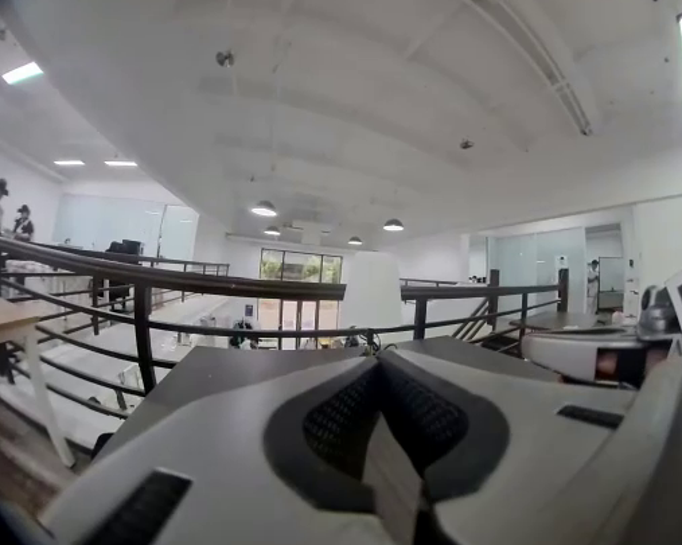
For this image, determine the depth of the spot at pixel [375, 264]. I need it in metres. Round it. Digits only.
0.5

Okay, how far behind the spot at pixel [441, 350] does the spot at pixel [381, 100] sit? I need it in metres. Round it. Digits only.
1.4

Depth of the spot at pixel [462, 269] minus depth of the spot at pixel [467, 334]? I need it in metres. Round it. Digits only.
1.3

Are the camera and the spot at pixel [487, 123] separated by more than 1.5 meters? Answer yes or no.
yes

